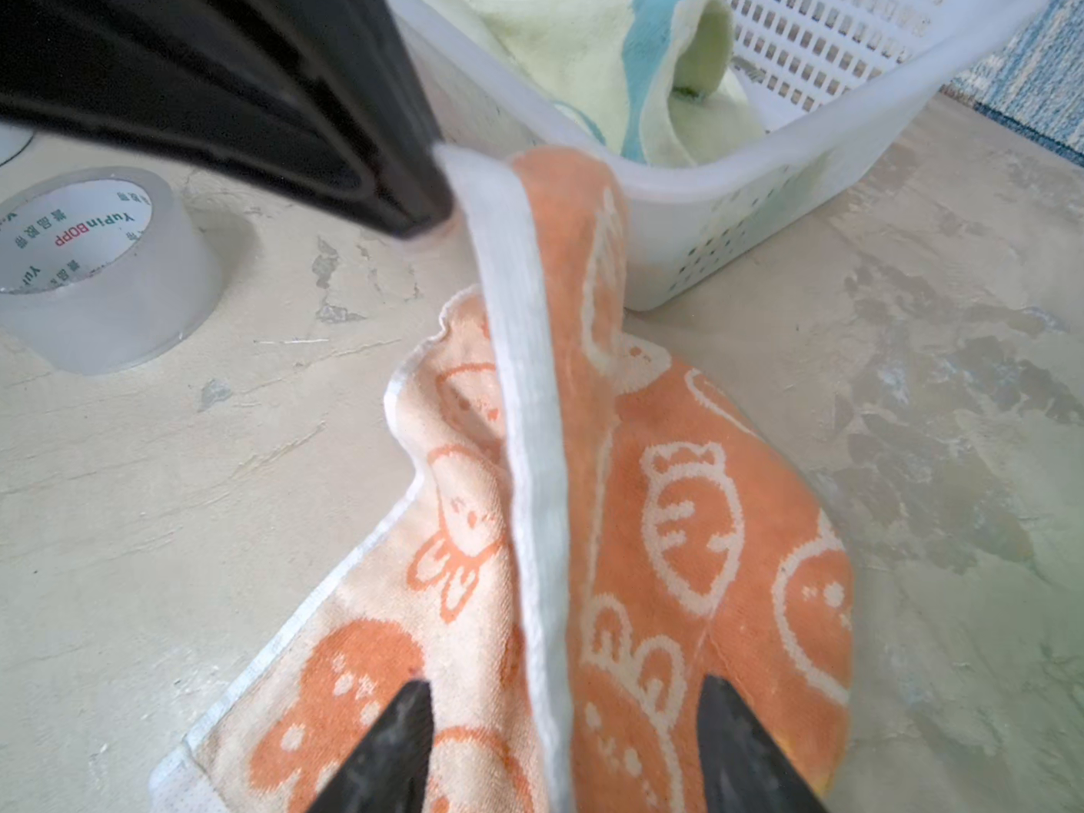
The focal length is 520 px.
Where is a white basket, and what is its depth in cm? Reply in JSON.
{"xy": [869, 34], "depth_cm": 30.5}
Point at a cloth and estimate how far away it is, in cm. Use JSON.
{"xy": [684, 553], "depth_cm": 18.0}
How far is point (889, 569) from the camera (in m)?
0.215
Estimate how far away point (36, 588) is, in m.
0.214
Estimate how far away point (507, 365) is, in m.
0.079
